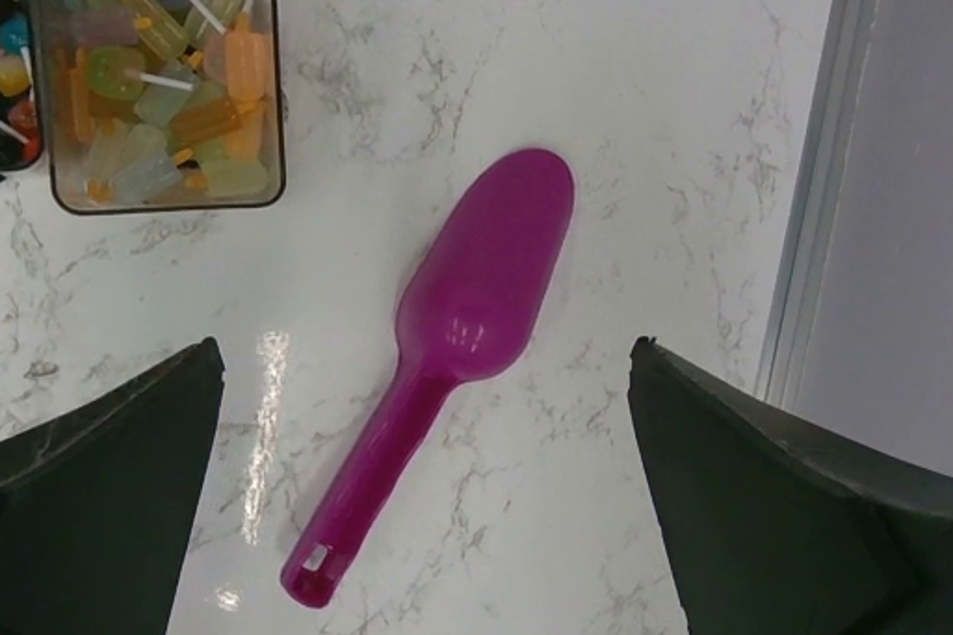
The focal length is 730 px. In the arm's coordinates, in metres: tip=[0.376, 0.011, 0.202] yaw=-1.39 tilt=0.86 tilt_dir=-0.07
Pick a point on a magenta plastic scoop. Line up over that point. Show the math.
Magenta plastic scoop: pixel (469, 305)
Where the gripper would land: (313, 292)
Offset right in the image ≈ 0.059 m
Offset up in the image ≈ -0.005 m
Image right, in the arm's axes = (cos(yaw), sin(yaw)) = (cos(-1.39), sin(-1.39)) = (0.180, -0.984)
Image up, in the arm's axes = (-sin(yaw), cos(yaw)) = (0.984, 0.180)
Move = offset right × image right + offset up × image up = 0.059 × (0.180, -0.984) + (-0.005) × (0.984, 0.180) = (0.006, -0.059) m
Target = tip + move = (0.376, 0.011) + (0.006, -0.059) = (0.382, -0.048) m
Distance to move = √(0.006² + (-0.059)²) = 0.059 m
Lined up to begin with (within 0.02 m)? 0.059 ≥ 0.02, so no
